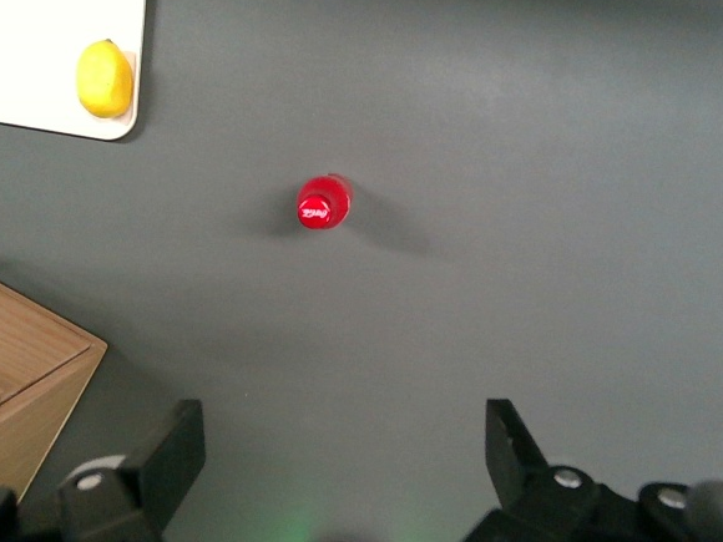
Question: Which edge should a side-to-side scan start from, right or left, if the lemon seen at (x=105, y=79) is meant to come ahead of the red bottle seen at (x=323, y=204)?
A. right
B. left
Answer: B

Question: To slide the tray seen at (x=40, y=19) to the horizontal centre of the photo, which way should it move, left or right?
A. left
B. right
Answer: B

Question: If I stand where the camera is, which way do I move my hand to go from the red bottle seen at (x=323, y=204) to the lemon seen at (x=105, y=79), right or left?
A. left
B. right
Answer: A

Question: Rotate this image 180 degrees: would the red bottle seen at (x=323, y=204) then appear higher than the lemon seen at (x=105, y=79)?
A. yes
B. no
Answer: A

